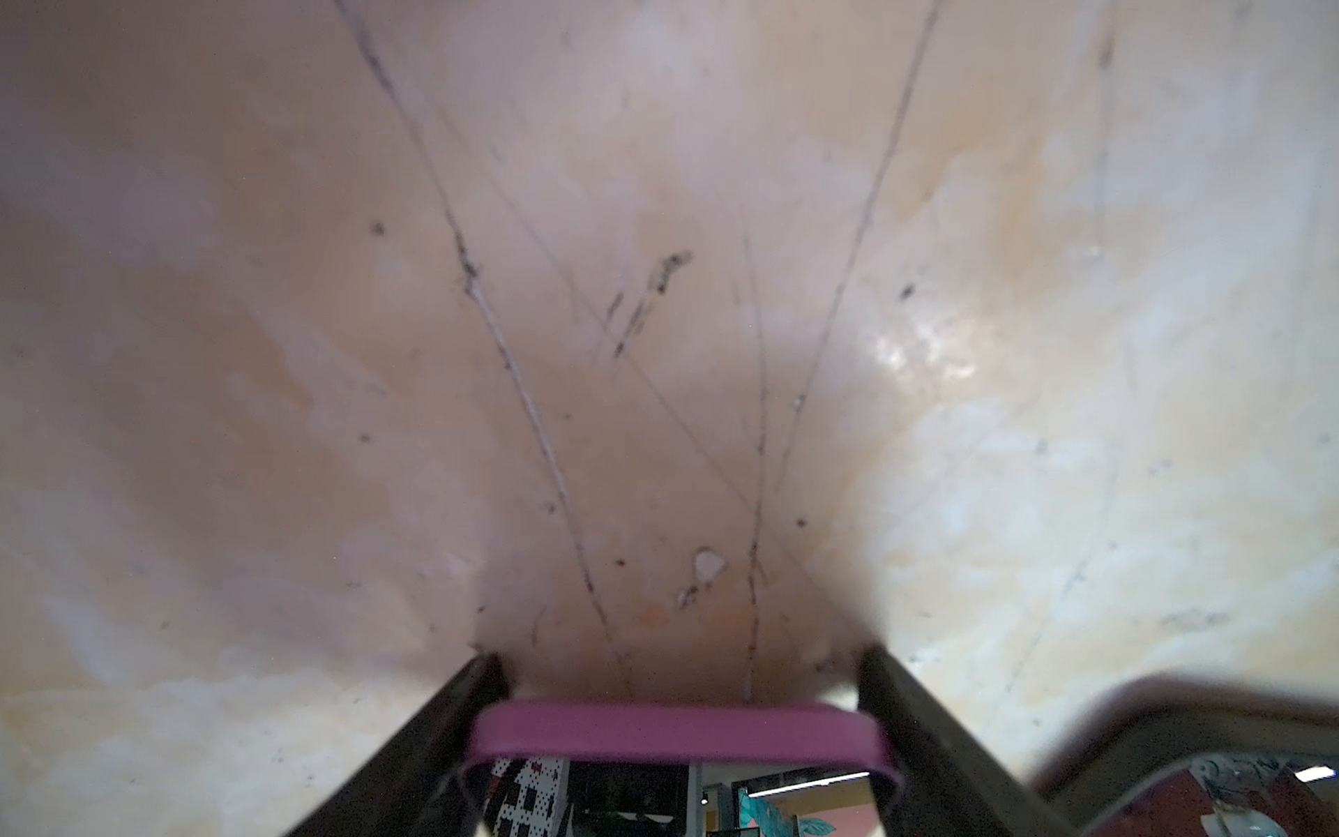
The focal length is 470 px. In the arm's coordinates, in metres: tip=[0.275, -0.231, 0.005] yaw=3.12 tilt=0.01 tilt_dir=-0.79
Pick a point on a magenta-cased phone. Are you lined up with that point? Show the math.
Magenta-cased phone: at (674, 731)
Where the gripper would land: (675, 673)
Offset right in the picture ~ 0.000 m
Offset up in the picture ~ 0.011 m (measured parallel to the ground, though from here the point appears below the landing spot)
Picture right, in the arm's axes = (cos(yaw), sin(yaw)) = (cos(3.12), sin(3.12)) = (-1.000, 0.022)
Picture up, in the arm's axes = (-sin(yaw), cos(yaw)) = (-0.022, -1.000)
Move = offset right * picture right + offset up * picture up = 0.000 * (-1.000, 0.022) + 0.011 * (-0.022, -1.000) = (0.000, -0.011) m
Target = tip + move = (0.275, -0.231) + (0.000, -0.011) = (0.275, -0.242) m
Length of the move = sqrt(0.000**2 + (-0.011)**2) = 0.011 m
Lined up (within 0.02 m)? 0.011 < 0.02, so yes
